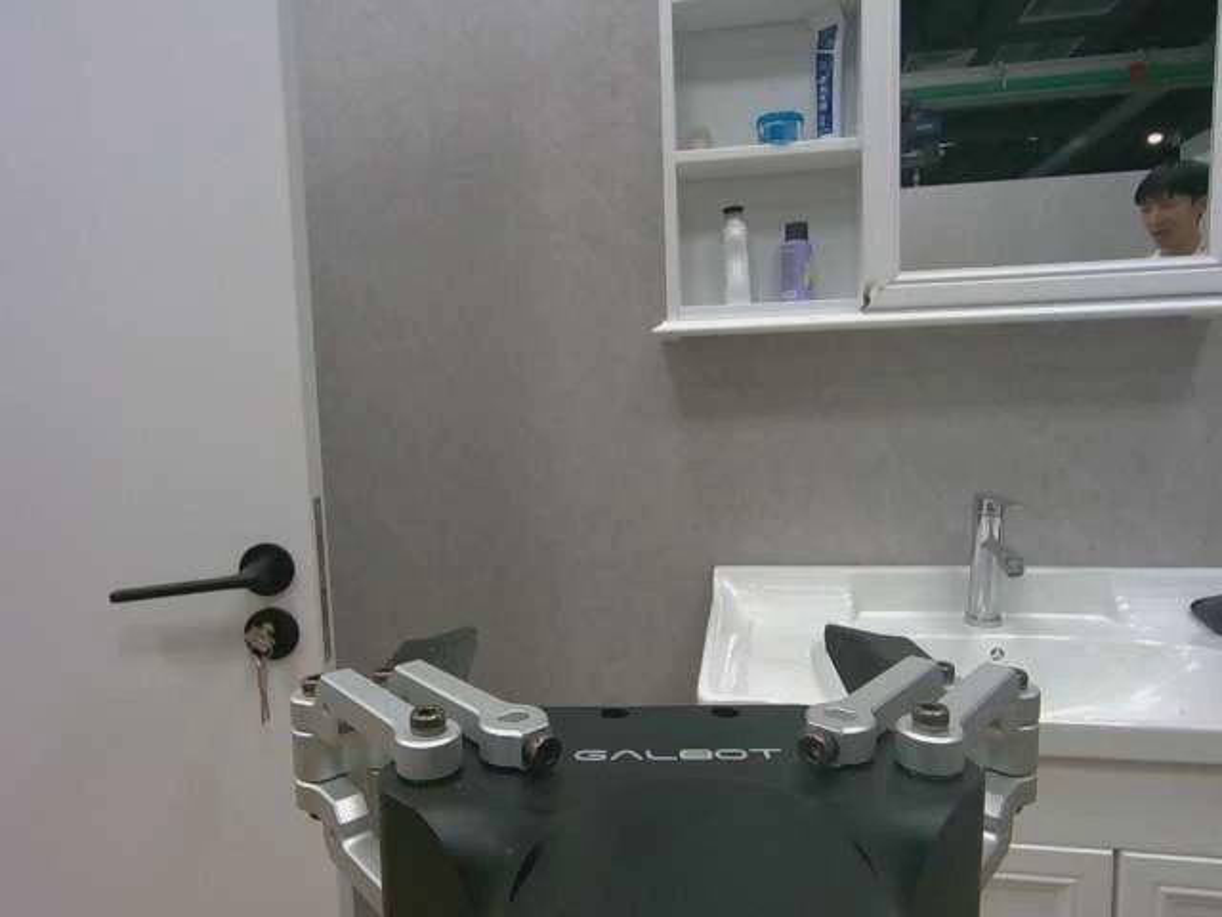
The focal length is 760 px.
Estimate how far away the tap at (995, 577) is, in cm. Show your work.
Real span ≈ 19.6 cm
Edge pixels: (992, 625), (1001, 495)
Span in the image = √((1001 − 992)² + (625 − 495)²) = 130 px
Depth = focal length × real span / span in the image = 760 × 19.6 / 130 = 114.6 cm
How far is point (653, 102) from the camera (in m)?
1.189
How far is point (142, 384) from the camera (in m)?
0.536
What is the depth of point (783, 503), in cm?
121.0
